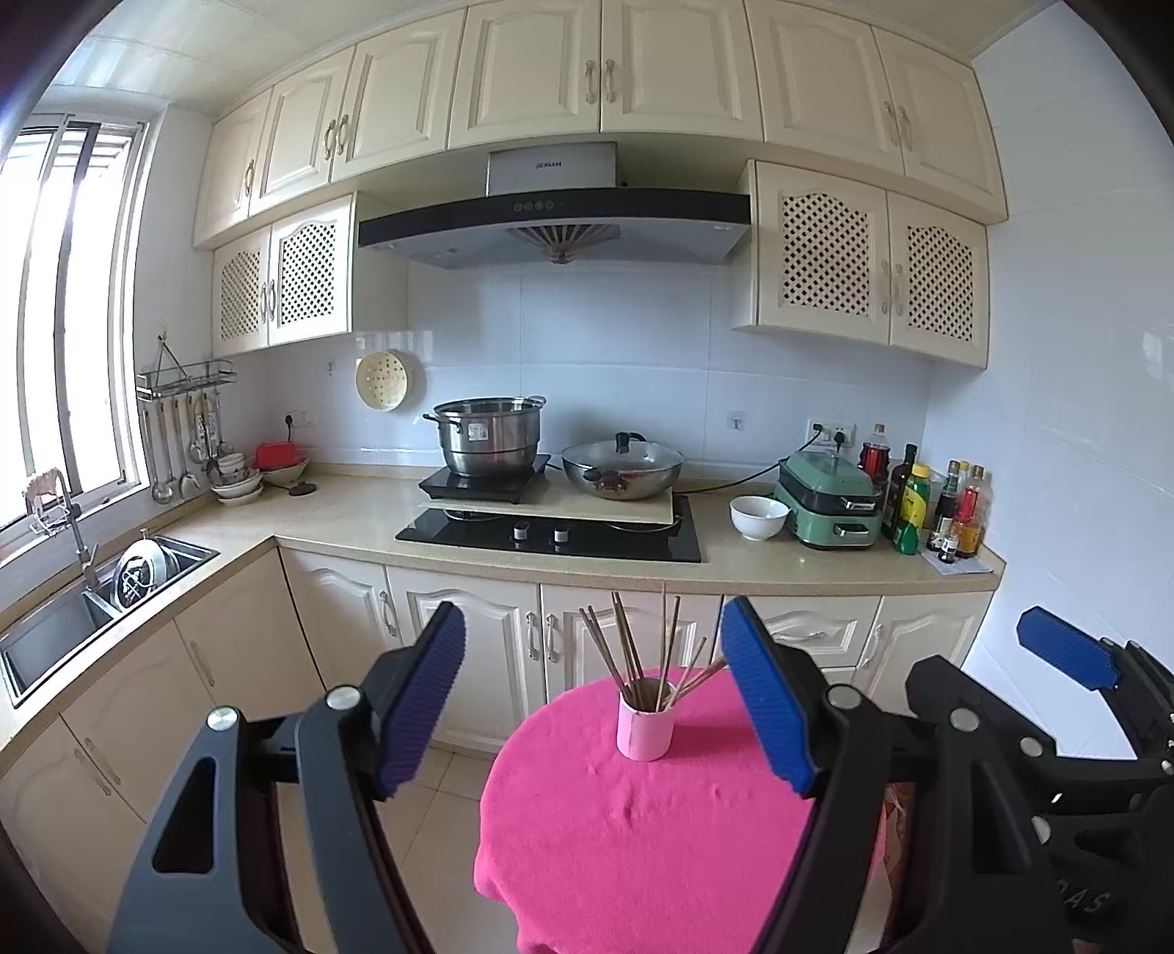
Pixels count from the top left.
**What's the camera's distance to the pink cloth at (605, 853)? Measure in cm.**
42.0 cm.

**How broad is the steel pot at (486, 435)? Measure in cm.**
26.5 cm.

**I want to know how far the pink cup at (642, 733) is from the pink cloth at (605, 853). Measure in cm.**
17.9 cm.

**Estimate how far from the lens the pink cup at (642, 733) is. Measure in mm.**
551 mm.

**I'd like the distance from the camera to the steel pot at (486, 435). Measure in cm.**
109.7 cm.

